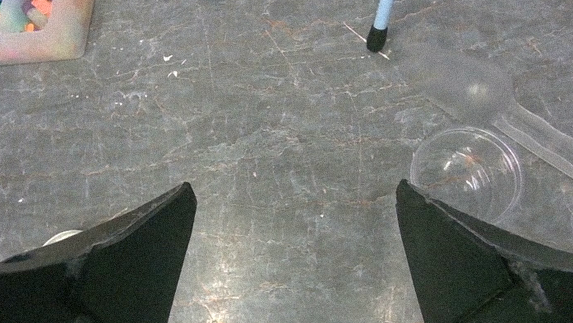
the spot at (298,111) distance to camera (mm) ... 373
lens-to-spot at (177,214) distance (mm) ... 130
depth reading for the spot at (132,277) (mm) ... 96
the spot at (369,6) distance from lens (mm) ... 392
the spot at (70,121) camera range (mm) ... 421
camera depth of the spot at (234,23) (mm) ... 418
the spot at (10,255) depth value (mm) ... 387
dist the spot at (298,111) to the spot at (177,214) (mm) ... 259
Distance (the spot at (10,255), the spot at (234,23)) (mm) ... 352
